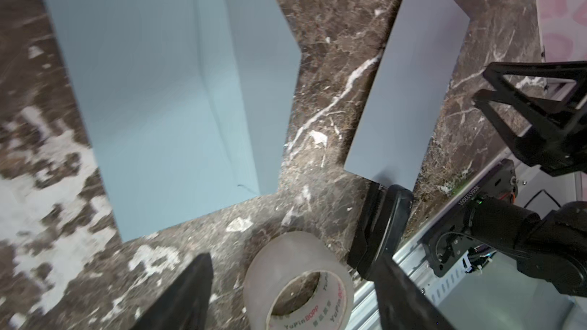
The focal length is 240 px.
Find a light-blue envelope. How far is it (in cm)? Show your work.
Pixel: (149, 64)
Endpoints: (69, 78), (280, 10)
Size in the image = √((280 - 69)² + (78 - 10)²) = 222 px
Physical size ≈ 16.0 cm
Depth = focal length · physical size / size in the image = 240 · 16.0 / 222 = 17.3 cm
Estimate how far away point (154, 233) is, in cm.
19.6
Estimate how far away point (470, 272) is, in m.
0.384
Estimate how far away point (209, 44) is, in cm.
19.2
